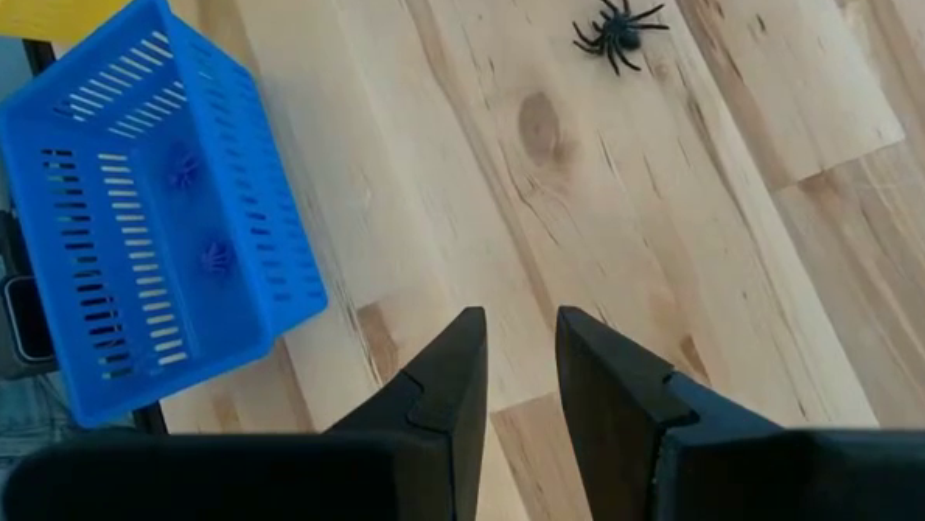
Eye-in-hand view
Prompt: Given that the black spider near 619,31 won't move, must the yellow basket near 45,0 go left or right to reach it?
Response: right

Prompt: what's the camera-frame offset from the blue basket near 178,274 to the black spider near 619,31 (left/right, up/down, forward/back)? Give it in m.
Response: right: 0.216, up: 0.099, back: 0.074

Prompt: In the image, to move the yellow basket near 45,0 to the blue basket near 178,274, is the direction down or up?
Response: down

